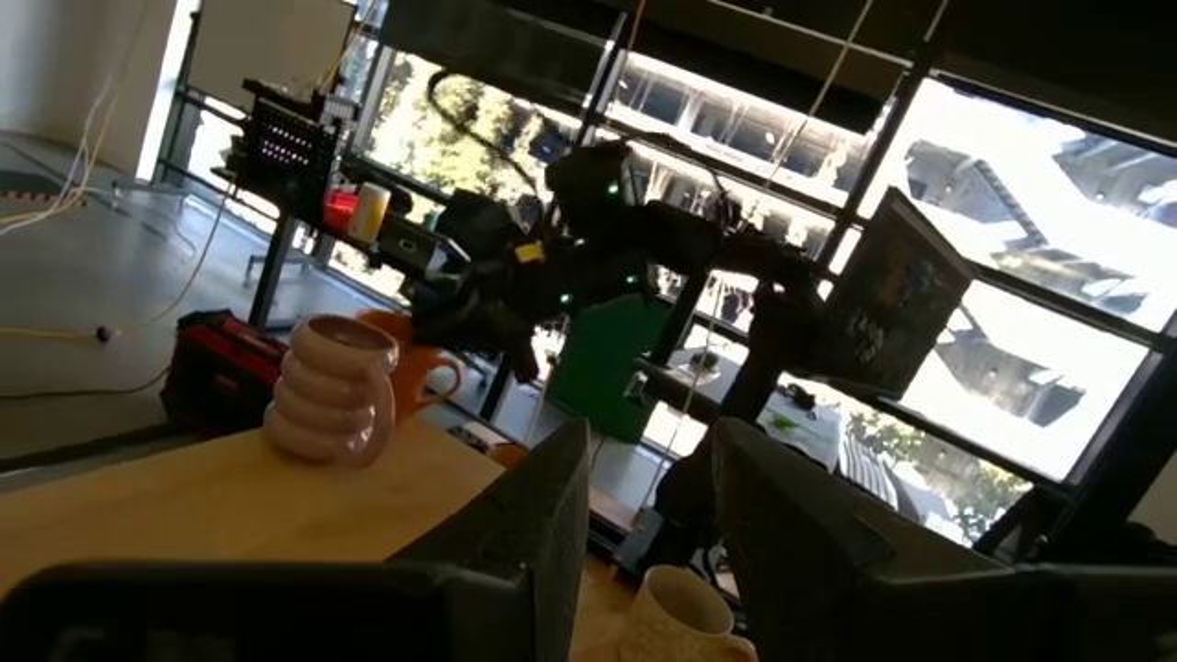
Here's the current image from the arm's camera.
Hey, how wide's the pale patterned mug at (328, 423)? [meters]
0.099
